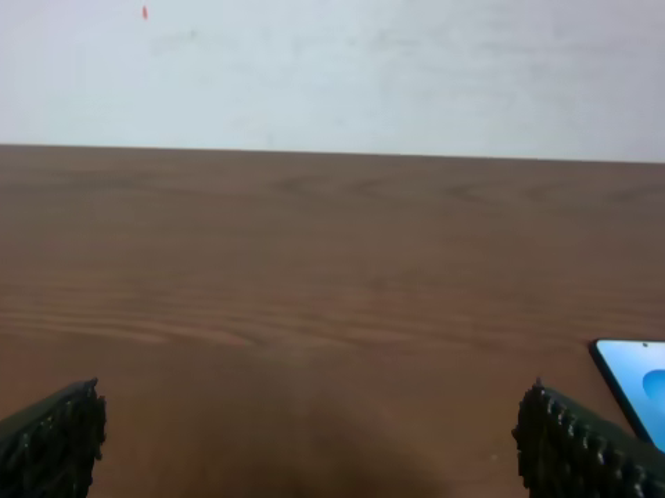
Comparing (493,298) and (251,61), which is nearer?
(493,298)

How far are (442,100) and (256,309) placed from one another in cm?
38.4

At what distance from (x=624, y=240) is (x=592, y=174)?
16.1 cm

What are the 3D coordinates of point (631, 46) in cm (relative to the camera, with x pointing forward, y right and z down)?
(55.1, 35.9, -24.4)

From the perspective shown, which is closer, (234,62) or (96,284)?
(96,284)

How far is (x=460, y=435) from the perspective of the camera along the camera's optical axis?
272 mm

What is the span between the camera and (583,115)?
1.957 feet

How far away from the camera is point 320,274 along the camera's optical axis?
0.395 m

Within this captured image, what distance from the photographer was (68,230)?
43.4cm

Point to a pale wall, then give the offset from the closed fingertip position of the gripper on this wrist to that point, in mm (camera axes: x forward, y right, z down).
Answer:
(312,69), offset (459, -21, -255)

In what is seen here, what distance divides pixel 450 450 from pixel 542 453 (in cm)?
19.6

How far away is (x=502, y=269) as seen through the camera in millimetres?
412

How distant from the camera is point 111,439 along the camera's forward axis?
0.257 meters

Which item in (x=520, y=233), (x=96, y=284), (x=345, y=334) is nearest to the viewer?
(x=345, y=334)

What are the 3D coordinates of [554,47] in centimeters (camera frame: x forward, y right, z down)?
(54.9, 26.7, -24.3)

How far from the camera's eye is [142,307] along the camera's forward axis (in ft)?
1.143

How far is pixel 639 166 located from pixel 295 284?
1.723ft

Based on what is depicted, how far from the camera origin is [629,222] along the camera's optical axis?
19.44 inches
